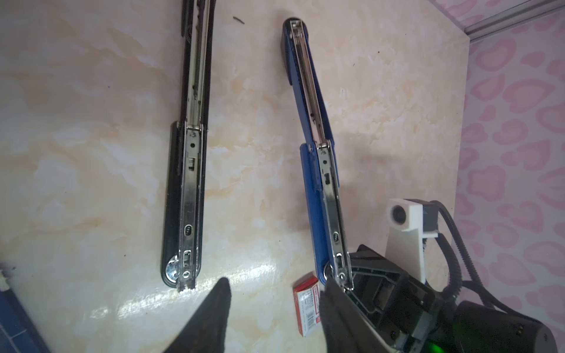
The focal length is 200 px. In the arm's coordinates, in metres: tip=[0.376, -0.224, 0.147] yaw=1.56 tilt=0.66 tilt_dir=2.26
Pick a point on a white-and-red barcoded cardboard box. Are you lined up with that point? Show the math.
White-and-red barcoded cardboard box: at (307, 287)
Where the gripper would land, going straight down: (207, 218)
Gap right in the picture ~ 0.131 m
Gap up in the picture ~ -0.108 m
Picture right, in the arm's axes = (cos(yaw), sin(yaw)) = (cos(1.56), sin(1.56)) = (0.011, 1.000)
Picture up, in the arm's axes = (-sin(yaw), cos(yaw)) = (-1.000, 0.011)
Move = gap right * picture right + gap up * picture up = 0.131 * (0.011, 1.000) + (-0.108) * (-1.000, 0.011) = (0.109, 0.130) m
Goal = tip + move = (0.376, -0.224) + (0.109, 0.130) = (0.485, -0.094) m
Distance to move = sqrt(0.109**2 + 0.130**2) = 0.170 m
Lined up (within 0.02 m)? 0.170 >= 0.02, so no
